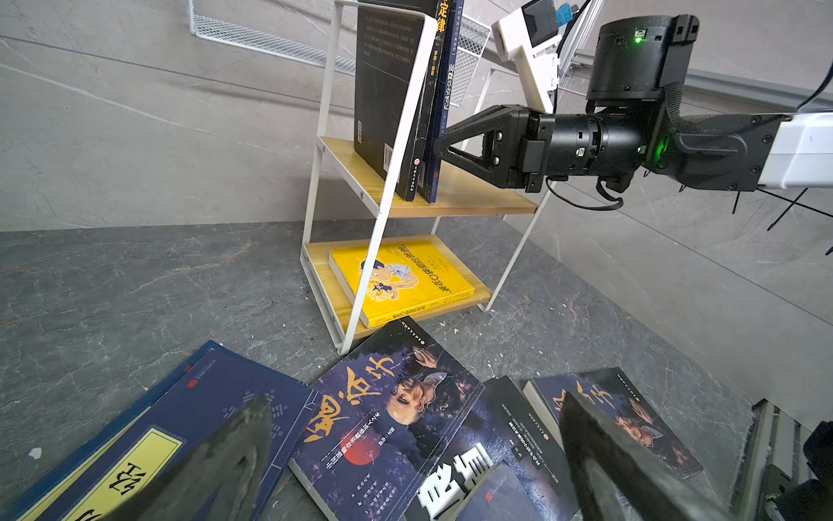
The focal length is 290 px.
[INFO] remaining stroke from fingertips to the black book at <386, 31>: 289 millimeters
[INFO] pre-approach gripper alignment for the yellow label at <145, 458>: Left 221 millimeters, down 163 millimeters
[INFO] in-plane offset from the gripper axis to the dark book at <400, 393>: Left 18 millimeters, down 204 millimeters
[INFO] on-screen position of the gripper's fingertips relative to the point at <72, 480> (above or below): Above
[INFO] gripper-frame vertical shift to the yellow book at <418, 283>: Down 171 millimeters
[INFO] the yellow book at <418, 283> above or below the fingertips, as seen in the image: Above
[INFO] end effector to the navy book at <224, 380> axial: 145 millimeters
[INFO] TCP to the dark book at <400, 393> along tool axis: 169 millimeters
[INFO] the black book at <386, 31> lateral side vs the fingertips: Left
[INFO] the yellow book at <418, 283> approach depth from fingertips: 337 millimeters
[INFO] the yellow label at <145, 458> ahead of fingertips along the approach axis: 78 millimeters
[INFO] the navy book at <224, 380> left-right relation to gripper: Left
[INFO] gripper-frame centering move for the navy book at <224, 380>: Left 195 millimeters, down 157 millimeters
